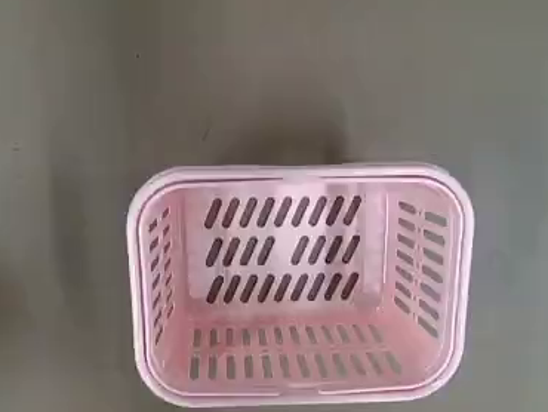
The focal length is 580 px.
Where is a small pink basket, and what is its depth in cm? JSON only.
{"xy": [289, 285], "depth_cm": 62.0}
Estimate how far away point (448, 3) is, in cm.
55.2
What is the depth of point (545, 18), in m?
0.557
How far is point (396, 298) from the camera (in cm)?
59.9
